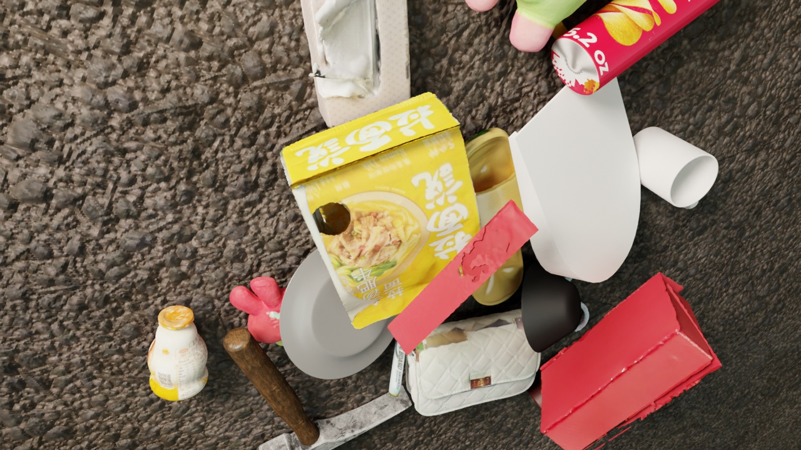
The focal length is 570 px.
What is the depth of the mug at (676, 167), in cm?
75.6
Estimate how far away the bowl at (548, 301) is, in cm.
77.4
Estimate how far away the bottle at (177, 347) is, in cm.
63.7
